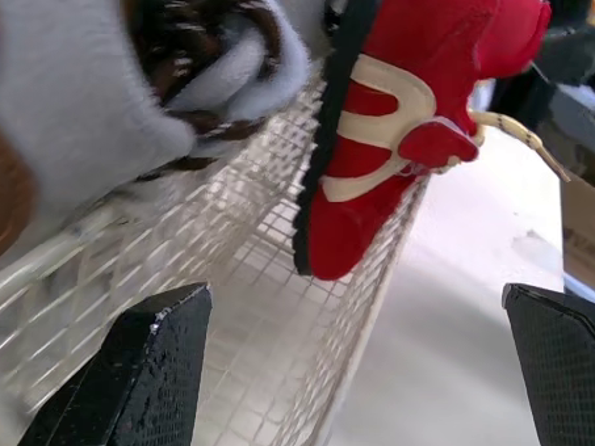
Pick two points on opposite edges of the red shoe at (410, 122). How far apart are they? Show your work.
Real span ≈ 6.3 cm
Edges: (327, 84), (477, 152)
Apparent span = √((477 − 327)² + (152 − 84)²) = 165 px
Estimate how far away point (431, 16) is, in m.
0.163
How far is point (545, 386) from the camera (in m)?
0.086
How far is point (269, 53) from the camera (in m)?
0.093
